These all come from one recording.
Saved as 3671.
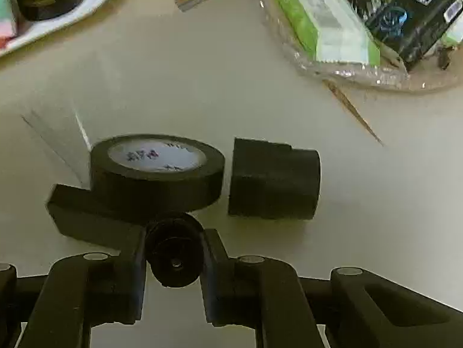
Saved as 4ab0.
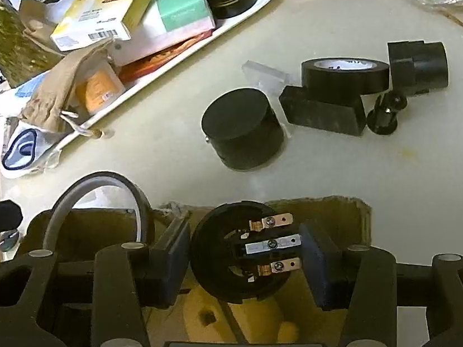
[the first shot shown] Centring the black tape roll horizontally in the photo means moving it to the right.
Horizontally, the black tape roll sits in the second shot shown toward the right.
